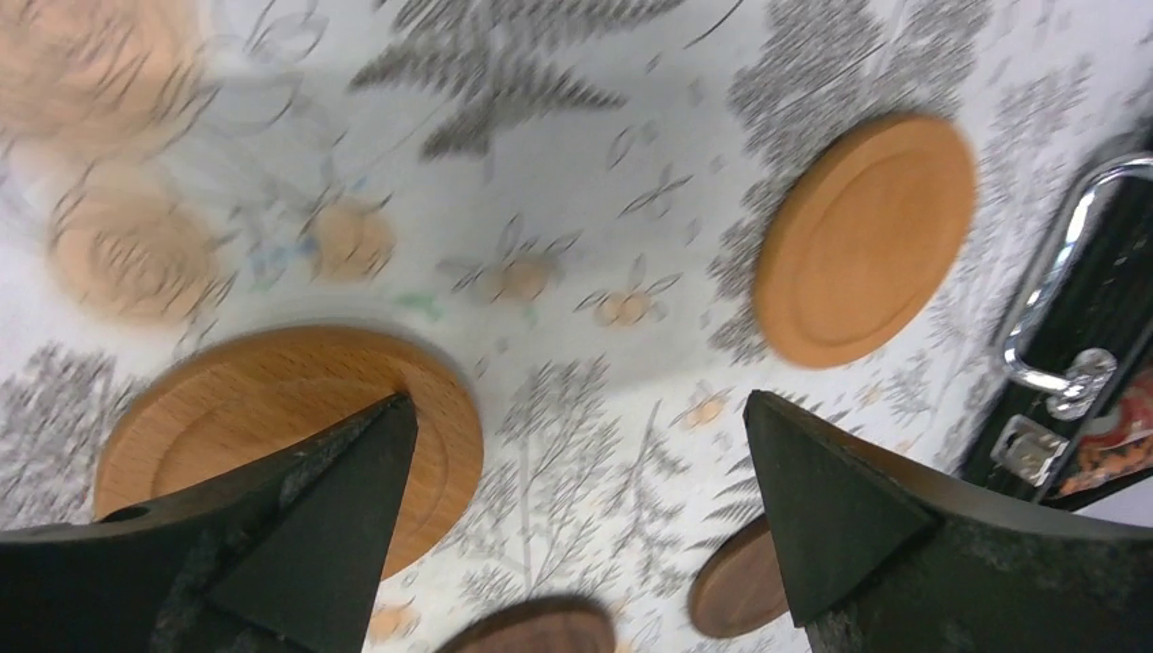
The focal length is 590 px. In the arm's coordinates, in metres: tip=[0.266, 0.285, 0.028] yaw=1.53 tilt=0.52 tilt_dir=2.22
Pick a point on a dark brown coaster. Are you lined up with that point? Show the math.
Dark brown coaster: at (738, 591)
Going straight down, the gripper lands at: (544, 355)
Gap right in the image ~ 0.092 m
Gap up in the image ~ -0.160 m
Image right, in the arm's axes = (cos(yaw), sin(yaw)) = (cos(1.53), sin(1.53)) = (0.041, 0.999)
Image up, in the arm's axes = (-sin(yaw), cos(yaw)) = (-0.999, 0.041)
Move = gap right * image right + gap up * image up = 0.092 * (0.041, 0.999) + (-0.160) * (-0.999, 0.041) = (0.164, 0.085) m
New position = tip + move = (0.266, 0.285) + (0.164, 0.085) = (0.430, 0.370) m
Length of the move = sqrt(0.164**2 + 0.085**2) = 0.185 m
Lined up (within 0.02 m)? 0.185 >= 0.02, so no
